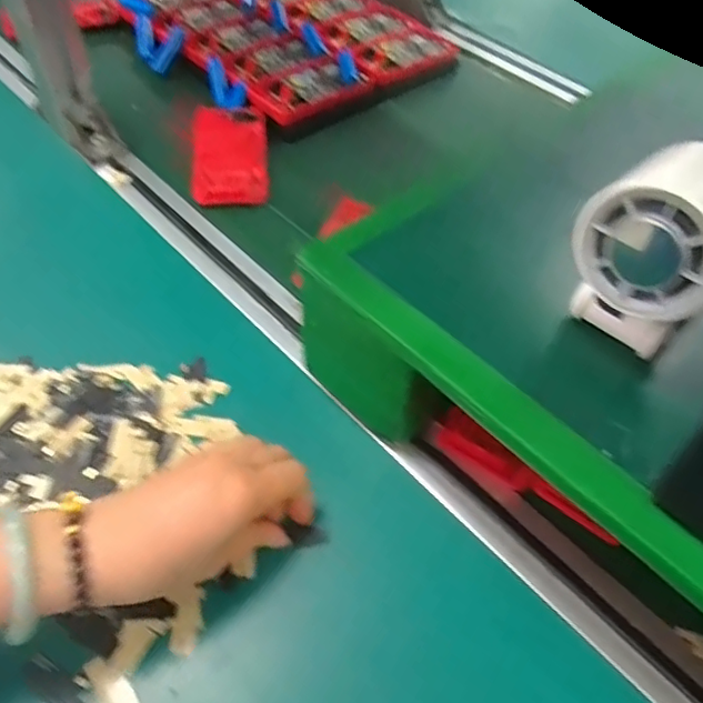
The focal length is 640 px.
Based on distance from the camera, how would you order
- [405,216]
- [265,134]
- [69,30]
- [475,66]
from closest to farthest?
[405,216] < [69,30] < [265,134] < [475,66]

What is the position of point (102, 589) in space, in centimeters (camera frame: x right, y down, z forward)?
(-10.9, 10.4, 27.7)

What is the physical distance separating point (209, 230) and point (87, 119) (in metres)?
0.160

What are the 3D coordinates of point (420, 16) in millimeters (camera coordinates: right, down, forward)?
(82, -397, 761)

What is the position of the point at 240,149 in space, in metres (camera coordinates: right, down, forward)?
(-0.097, -0.177, 0.561)

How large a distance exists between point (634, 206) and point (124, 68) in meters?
0.599

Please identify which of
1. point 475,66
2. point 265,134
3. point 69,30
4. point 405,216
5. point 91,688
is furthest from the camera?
point 475,66

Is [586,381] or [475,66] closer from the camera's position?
[586,381]

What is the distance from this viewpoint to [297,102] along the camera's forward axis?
0.610m

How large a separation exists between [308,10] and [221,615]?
2.138 ft

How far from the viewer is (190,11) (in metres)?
0.712

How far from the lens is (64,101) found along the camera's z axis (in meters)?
0.548

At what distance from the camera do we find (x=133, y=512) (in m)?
0.294

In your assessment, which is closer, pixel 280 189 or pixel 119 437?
pixel 119 437

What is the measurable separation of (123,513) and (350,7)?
2.167ft

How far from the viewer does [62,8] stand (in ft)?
1.637

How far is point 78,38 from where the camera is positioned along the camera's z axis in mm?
527

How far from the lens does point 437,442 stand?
16.09 inches

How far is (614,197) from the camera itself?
0.875 ft

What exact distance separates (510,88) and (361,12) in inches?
7.65

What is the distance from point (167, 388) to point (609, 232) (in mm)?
285

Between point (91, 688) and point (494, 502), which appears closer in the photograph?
point (91, 688)

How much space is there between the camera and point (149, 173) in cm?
56.5
